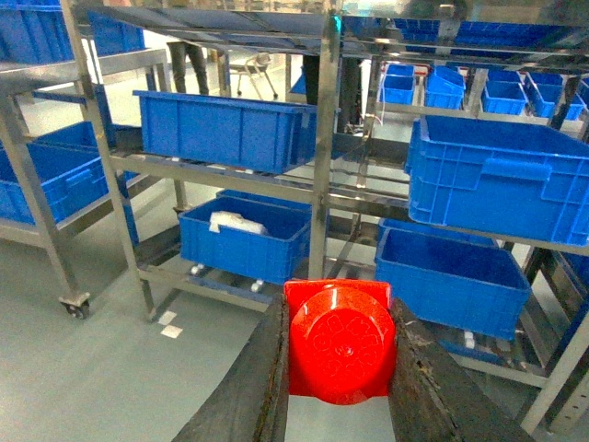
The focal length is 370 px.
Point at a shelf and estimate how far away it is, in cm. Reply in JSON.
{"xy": [324, 174], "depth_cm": 87.7}
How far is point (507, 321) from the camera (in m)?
1.07
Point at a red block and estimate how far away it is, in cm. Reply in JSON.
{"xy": [340, 343], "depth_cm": 8.5}
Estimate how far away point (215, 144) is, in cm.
101.9
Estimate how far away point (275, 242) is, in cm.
119.2
